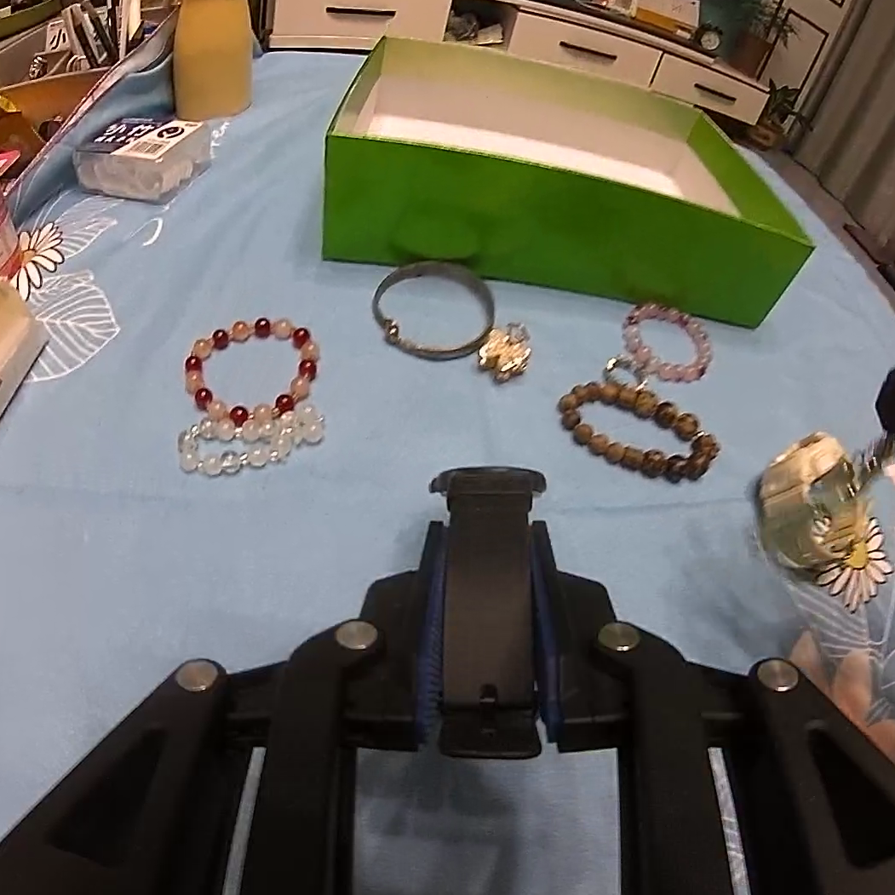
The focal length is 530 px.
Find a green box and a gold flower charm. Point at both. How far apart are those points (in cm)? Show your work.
Green box: at (510, 168), depth ~ 22.1 cm
Gold flower charm: at (506, 352), depth ~ 22.9 cm
Difference across the image ~ 8.4 cm
Depth difference = 22.9 - 22.1 = 0.8 cm
Total distance = sqrt(difference across the image**2 + depth difference**2) = sqrt(8.4**2 + 0.8**2) = 8.4 cm
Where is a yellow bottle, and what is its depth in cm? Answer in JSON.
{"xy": [212, 48], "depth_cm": 29.5}
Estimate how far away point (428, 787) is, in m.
0.13
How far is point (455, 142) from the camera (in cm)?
36.9
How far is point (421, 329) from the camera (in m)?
0.24
